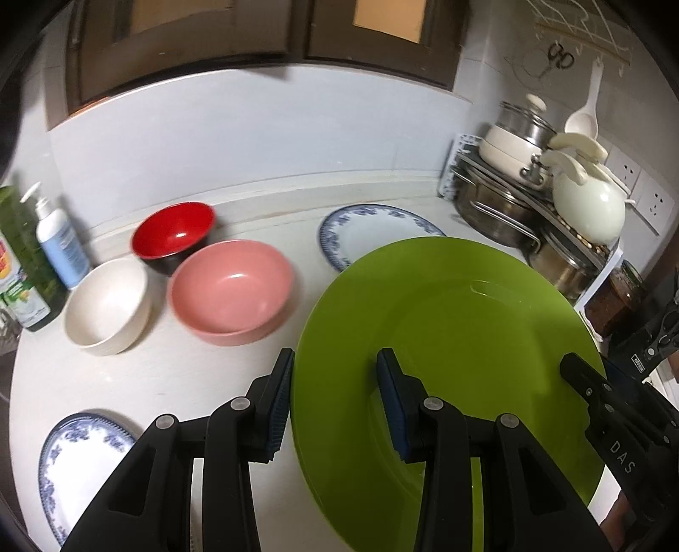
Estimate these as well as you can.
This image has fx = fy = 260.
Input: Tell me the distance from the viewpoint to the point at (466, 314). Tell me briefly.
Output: Depth: 15.8 centimetres.
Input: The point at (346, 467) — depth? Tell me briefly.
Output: I'd say 8.8 centimetres.
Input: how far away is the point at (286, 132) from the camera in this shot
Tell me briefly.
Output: I'd say 33.0 centimetres.
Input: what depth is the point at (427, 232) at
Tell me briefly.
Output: The point at (427, 232) sits about 41.4 centimetres away.
